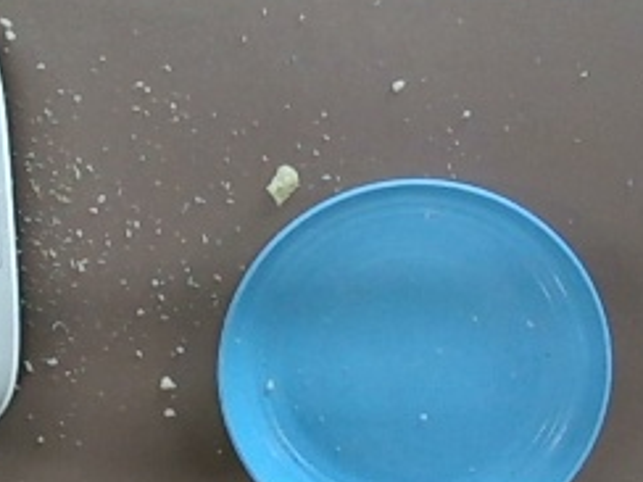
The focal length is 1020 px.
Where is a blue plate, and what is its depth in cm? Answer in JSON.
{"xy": [417, 362], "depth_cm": 53.4}
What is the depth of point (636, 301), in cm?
53.0
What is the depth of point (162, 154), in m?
0.516
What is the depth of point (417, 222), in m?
0.512
